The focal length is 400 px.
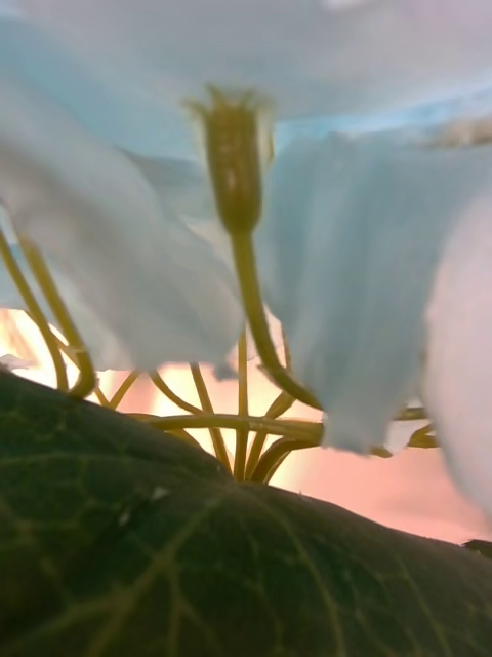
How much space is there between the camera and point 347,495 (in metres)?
0.232

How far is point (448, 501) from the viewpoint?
0.226m

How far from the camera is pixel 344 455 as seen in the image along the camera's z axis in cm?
22.9

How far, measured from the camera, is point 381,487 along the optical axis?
0.229 m

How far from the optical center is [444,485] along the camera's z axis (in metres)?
0.225
